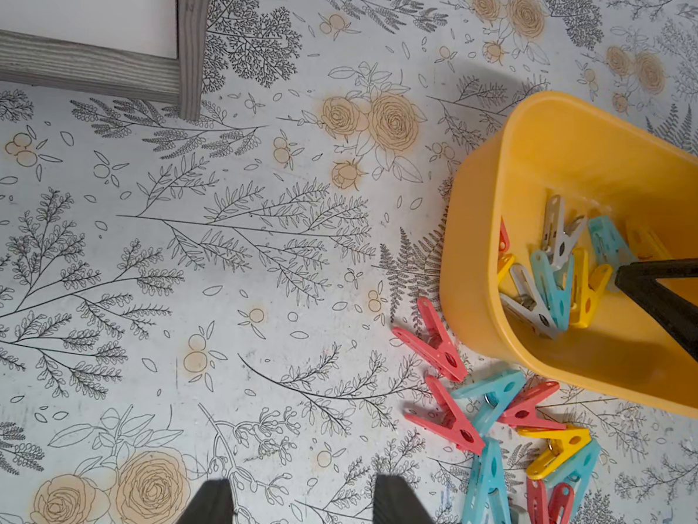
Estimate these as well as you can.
Suppose a caption reads 'the yellow clothespin located at (566, 441) appears on the right side of the red clothespin located at (437, 351)'. Is the caption correct? yes
On a mirror-reversed display of this view, which side of the red clothespin located at (437, 351) would the yellow clothespin located at (566, 441) show up on, right or left? left
After applying np.flipud to the image, which would appear higher, the red clothespin located at (437, 351) or the yellow clothespin located at (566, 441)? the yellow clothespin
